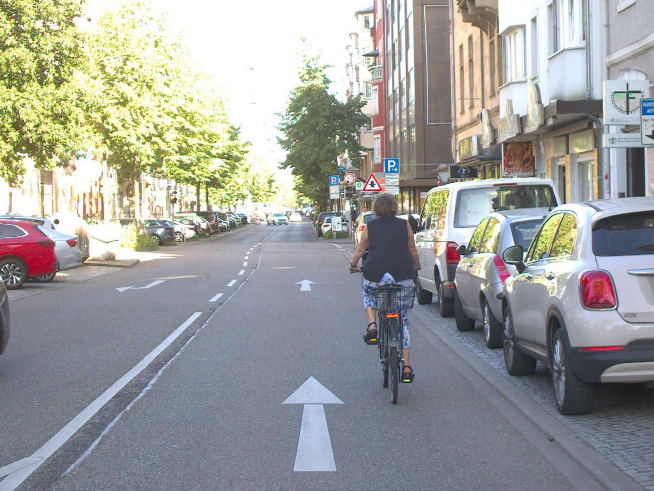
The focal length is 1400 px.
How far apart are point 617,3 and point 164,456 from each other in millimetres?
21606

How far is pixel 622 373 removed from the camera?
383 inches

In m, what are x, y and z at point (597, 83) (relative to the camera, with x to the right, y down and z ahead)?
(5.75, -3.44, 29.89)

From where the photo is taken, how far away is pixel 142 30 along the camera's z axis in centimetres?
6333

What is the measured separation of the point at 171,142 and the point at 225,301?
51427mm

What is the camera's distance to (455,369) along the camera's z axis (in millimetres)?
13790

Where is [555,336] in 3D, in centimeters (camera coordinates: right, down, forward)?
(175, 70, 1078)

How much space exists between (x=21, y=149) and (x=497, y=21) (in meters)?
16.8

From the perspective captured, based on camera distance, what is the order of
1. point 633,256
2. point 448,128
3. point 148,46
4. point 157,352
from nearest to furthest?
point 633,256 → point 157,352 → point 148,46 → point 448,128

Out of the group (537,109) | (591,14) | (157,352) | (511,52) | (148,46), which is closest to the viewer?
(157,352)

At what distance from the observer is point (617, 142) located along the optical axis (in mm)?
29149

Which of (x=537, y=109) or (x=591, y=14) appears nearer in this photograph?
(x=591, y=14)

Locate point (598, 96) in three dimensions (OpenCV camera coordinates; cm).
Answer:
(575, -313, 2975)

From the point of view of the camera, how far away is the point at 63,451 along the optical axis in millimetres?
8960

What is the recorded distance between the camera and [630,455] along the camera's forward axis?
8769 mm

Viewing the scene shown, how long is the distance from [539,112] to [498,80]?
14.7 meters

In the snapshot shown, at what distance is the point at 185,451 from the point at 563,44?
26870 mm

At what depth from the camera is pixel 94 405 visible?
11.2 meters

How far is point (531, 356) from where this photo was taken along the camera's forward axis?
12.6 metres

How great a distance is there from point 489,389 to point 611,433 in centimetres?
274

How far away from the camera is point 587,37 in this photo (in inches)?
1209

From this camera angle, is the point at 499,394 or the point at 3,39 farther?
the point at 3,39
